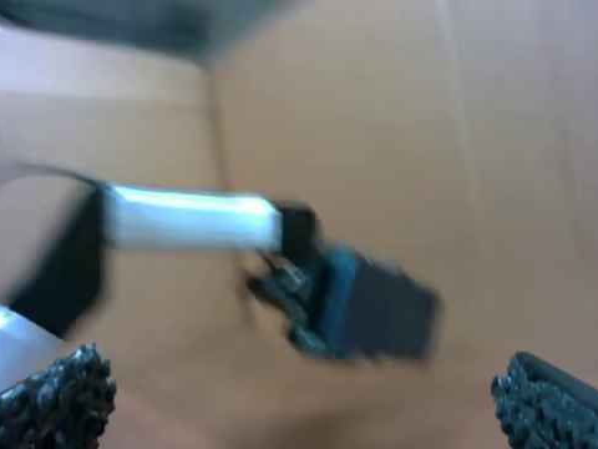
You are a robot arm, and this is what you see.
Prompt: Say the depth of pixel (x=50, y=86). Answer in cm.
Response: Approx. 85.3 cm.

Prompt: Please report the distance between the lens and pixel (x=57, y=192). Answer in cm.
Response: Approx. 85.2 cm.

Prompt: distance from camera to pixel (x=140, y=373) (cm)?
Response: Approx. 93.0 cm.

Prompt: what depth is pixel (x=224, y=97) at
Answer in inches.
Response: Approx. 42.1 in.

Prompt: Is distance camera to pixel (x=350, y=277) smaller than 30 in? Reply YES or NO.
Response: YES.

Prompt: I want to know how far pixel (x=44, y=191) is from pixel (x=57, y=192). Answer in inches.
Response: Approx. 1.0 in.

